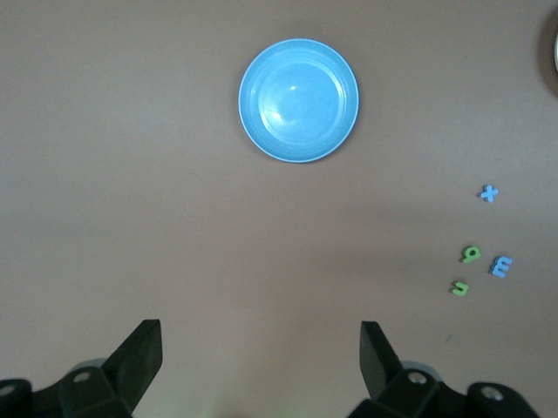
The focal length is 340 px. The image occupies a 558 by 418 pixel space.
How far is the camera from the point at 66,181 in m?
0.622

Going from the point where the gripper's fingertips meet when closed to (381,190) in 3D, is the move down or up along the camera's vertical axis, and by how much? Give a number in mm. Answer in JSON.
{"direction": "up", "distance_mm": 102}

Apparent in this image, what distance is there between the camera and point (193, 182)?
24.12 inches

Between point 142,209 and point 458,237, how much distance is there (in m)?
0.580

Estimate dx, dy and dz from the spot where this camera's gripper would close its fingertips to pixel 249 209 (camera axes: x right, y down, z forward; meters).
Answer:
(-0.048, -0.068, 0.452)

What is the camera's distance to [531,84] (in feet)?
1.848

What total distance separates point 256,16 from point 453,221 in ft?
1.626

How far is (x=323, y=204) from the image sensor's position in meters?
0.609

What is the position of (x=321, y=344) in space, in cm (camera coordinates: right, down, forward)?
(7.6, 25.5, 65.2)

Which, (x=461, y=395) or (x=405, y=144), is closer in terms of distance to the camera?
(x=461, y=395)

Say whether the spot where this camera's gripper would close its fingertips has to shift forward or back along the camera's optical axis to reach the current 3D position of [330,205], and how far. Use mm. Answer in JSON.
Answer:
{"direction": "forward", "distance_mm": 445}

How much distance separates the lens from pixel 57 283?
0.654 metres

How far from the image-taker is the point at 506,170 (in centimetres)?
58.7

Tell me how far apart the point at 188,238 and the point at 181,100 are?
24.8 centimetres

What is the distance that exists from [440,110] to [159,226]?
54.3 cm

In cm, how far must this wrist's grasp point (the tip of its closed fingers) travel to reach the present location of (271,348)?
53.4

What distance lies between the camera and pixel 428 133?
58.3 cm

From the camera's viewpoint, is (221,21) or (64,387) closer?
(64,387)

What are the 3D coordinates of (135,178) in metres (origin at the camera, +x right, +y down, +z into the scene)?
(-0.267, -0.062, 0.616)

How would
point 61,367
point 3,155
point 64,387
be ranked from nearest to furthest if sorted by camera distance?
point 64,387, point 3,155, point 61,367

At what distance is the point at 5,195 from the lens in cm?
63.0

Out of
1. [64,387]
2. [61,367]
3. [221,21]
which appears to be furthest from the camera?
[61,367]

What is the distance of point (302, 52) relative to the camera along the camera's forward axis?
1.837 feet

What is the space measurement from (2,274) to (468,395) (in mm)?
823

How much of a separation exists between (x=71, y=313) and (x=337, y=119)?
0.633 m

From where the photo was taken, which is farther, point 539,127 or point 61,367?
point 61,367

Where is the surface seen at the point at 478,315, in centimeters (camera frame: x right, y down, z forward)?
(37.0, 19.4, 63.1)
